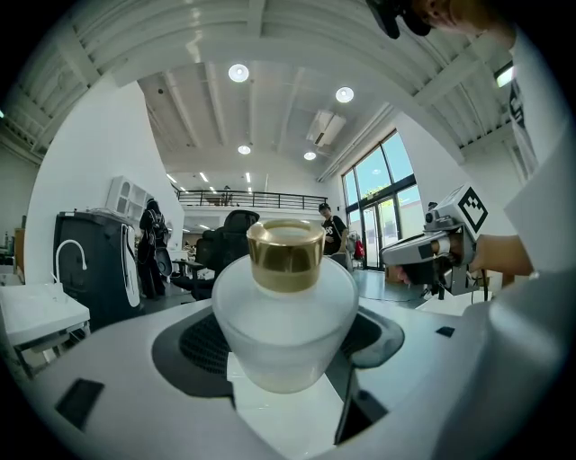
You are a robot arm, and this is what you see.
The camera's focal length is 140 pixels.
The depth of pixel (306, 197) is 670 centimetres.
The depth of pixel (328, 199) is 681 centimetres.
The depth of pixel (229, 142) is 572 centimetres.
